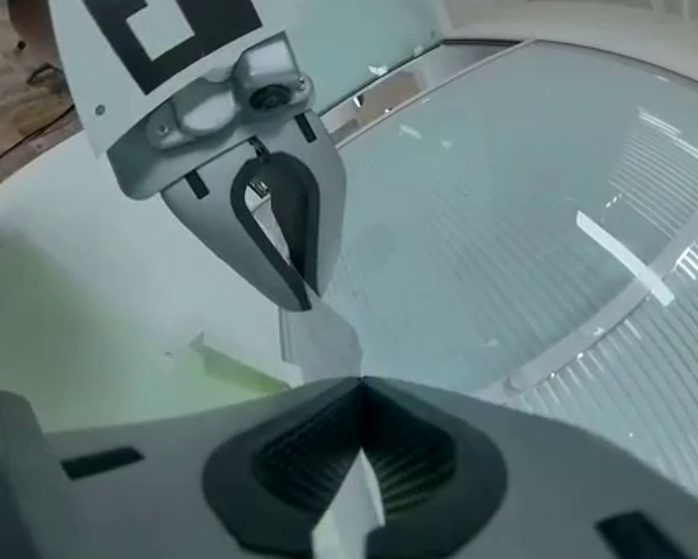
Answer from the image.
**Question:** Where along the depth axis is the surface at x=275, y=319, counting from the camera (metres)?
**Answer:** About 0.597 m from the camera.

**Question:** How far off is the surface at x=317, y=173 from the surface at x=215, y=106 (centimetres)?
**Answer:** Estimated: 6.2 cm.

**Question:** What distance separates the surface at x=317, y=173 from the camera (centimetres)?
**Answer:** It's roughly 13.0 cm from the lens.

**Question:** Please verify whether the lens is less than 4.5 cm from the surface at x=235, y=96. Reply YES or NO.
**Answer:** NO

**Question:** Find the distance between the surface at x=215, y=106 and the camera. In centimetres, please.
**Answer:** About 8.9 cm from the camera.

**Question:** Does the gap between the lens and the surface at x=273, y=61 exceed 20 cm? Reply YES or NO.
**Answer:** NO

